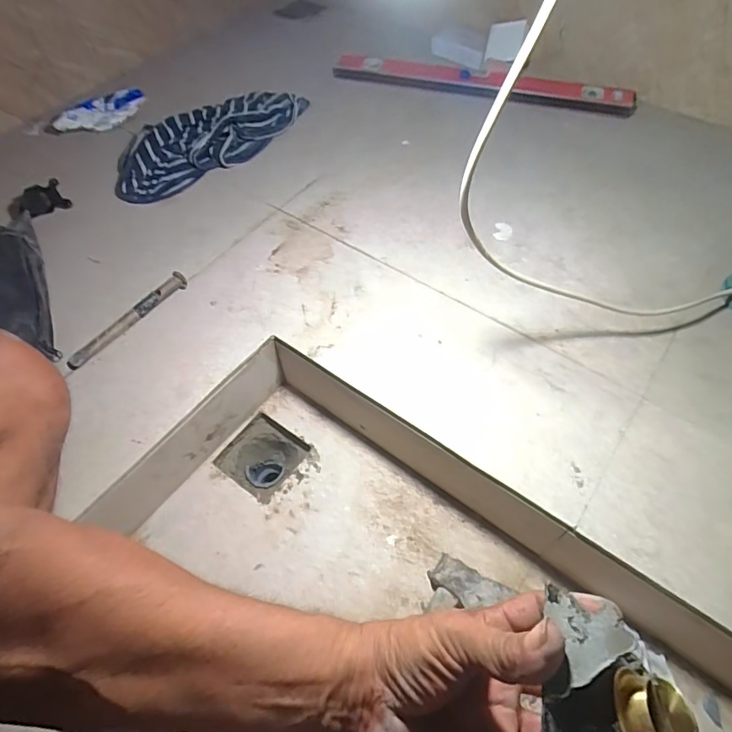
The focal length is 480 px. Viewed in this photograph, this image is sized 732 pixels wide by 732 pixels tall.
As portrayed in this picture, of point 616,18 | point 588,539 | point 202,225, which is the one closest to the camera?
point 588,539

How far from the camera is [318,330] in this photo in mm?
652

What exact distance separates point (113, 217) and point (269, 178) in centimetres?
27.6

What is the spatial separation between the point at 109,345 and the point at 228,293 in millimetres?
172

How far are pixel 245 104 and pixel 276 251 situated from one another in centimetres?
36.5

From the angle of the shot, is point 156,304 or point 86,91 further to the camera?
point 86,91

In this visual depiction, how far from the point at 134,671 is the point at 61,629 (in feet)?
0.152

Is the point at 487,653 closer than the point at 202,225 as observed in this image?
Yes

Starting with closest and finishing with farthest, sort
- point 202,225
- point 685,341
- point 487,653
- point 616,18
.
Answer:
point 487,653 < point 685,341 < point 202,225 < point 616,18

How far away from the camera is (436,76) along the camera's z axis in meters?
1.045

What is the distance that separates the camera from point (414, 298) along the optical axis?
674 millimetres

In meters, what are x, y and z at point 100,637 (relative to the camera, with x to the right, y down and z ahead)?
(-0.148, 0.151, 0.265)

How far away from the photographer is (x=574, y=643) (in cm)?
25.5

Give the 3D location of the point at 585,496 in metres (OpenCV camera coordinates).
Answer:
(0.237, 0.140, 0.514)

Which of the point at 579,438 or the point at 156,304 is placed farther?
the point at 156,304

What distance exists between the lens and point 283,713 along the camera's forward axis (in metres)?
0.270

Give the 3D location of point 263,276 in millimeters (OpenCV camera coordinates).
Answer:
(-153, -135, 714)

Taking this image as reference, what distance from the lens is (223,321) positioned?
26.46 inches

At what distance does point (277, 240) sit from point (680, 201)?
647 mm

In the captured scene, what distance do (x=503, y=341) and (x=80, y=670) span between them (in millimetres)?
539

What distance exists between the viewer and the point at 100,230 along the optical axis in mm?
781

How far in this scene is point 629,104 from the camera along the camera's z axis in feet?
2.990

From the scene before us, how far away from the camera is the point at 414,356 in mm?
622
